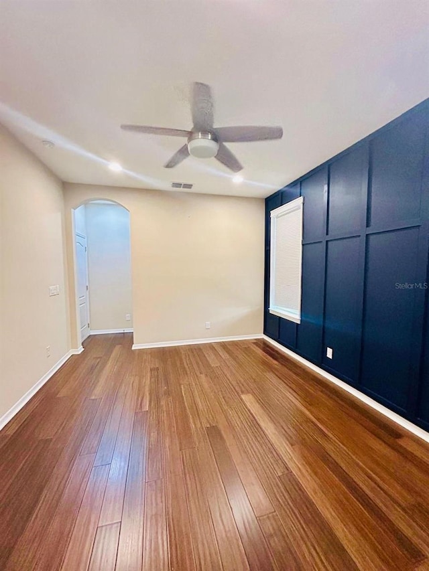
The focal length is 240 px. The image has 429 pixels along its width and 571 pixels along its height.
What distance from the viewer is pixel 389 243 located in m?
2.23

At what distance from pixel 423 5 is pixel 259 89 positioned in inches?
35.9

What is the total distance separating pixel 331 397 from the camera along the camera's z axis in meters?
2.55

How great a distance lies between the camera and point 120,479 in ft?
5.23

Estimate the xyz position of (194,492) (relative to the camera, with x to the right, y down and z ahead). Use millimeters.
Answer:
(-127, 1291, 1494)

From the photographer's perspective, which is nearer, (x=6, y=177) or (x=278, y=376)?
(x=6, y=177)

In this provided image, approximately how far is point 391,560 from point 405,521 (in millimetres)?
270

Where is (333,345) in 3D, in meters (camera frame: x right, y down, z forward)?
(1.45, 0.73, 2.92)

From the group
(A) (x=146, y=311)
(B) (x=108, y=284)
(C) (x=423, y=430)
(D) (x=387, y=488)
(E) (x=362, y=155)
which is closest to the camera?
(D) (x=387, y=488)

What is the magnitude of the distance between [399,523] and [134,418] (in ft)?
6.54

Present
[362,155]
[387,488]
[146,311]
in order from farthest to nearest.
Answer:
[146,311] → [362,155] → [387,488]

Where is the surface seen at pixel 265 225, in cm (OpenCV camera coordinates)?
(97, -115, 460)

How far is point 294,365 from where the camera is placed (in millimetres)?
3404

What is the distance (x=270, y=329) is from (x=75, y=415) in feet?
10.8

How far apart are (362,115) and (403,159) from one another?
0.52 meters

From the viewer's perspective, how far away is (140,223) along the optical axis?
402cm

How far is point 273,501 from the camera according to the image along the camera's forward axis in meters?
1.42

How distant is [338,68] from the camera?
1582 mm

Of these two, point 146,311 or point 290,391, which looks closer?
point 290,391

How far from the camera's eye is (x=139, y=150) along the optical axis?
265 centimetres

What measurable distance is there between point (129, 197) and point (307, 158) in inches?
108

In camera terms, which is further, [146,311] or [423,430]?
[146,311]

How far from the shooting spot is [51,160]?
293 cm
